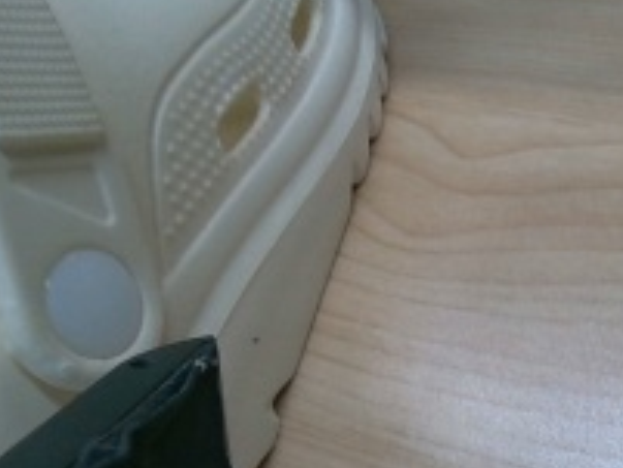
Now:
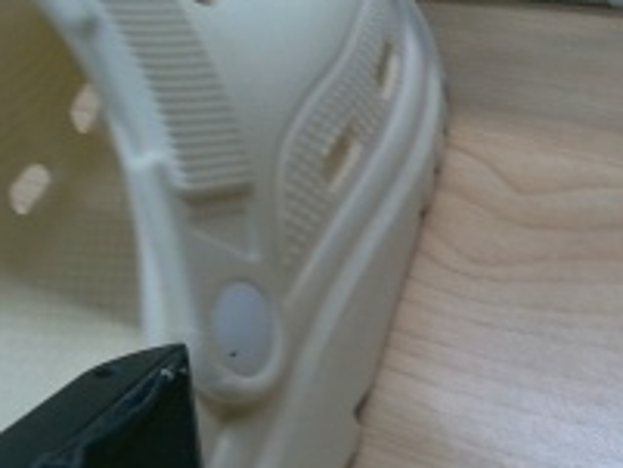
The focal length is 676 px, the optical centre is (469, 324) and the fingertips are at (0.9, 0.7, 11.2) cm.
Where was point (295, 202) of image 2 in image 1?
[179, 165]
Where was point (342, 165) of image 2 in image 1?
[248, 128]
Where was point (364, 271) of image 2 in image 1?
[275, 244]
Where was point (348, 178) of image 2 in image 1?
[255, 141]
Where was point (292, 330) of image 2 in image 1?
[168, 306]
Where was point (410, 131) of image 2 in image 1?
[336, 94]
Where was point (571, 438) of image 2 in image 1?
[510, 425]
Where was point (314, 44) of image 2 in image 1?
out of view
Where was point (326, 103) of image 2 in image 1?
[222, 56]
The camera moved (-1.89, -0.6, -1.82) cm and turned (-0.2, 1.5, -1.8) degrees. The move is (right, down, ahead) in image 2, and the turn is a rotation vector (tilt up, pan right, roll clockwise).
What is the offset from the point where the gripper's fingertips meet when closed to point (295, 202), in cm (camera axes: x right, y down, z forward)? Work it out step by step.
Match in image 1: (179, 165)
Lens distortion: small
Corrected for the turn = (179, 165) rotated by (0.2, -1.5, 1.8) degrees = (163, 151)
Shift in x = 163 - 295 = -132 px
Pixels from centre = 163 - 469 = -306 px
Depth = (focal length * move right - pixels from centre * move ahead) / shift = (676 * (-1.89) - (-306) * (-1.82)) / (-132) = (-1277.64 - 556.92) / (-132) = -1834.56 / (-132) = 13.9 cm
Right of the camera = (x - centre x) * depth / focal length = (295 - 469) * 13.9 / 676 = -3.6 cm
Down from the camera = (y - centre y) * depth / focal length = (202 - 324) * 13.9 / 676 = -2.5 cm
Offset = (right, down, depth) - fingertips = (-3.6, -2.5, 13.9) - (0.9, 0.7, 11.2) = (-4.5, -3.2, 2.7) cm
Would closing now pinch that exact spot? no
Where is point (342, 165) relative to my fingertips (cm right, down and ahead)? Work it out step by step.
Match in image 1: (248, 128)
Lens distortion: small
Corrected for the turn = (248, 128) rotated by (0.2, -1.5, 1.8) degrees = (234, 116)
Shift in x = 234 - 342 = -108 px
Pixels from centre = 234 - 469 = -235 px
Depth = (focal length * move right - pixels from centre * move ahead) / shift = (676 * (-1.89) - (-235) * (-1.82)) / (-108) = (-1277.64 - 427.7) / (-108) = -1705.34 / (-108) = 15.8 cm
Right of the camera = (x - centre x) * depth / focal length = (342 - 469) * 15.8 / 676 = -3.0 cm
Down from the camera = (y - centre y) * depth / focal length = (165 - 324) * 15.8 / 676 = -3.7 cm
Offset = (right, down, depth) - fingertips = (-3.0, -3.7, 15.8) - (0.9, 0.7, 11.2) = (-3.9, -4.4, 4.6) cm
Would closing now pinch that exact spot? no
